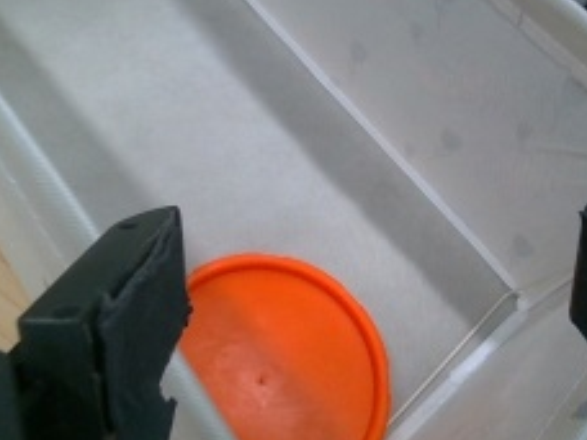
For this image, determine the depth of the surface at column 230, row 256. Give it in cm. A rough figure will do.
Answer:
Roughly 38 cm from the viewpoint.
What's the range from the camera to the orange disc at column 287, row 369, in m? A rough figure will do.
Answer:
Around 0.34 m.
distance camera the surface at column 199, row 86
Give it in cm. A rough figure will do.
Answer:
The camera is 44 cm from the surface at column 199, row 86.
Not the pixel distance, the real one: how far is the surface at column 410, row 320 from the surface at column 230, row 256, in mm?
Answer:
I'd say 130 mm.
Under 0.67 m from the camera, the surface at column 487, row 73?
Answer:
yes
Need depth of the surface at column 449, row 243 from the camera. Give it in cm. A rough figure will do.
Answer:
42 cm from the camera.
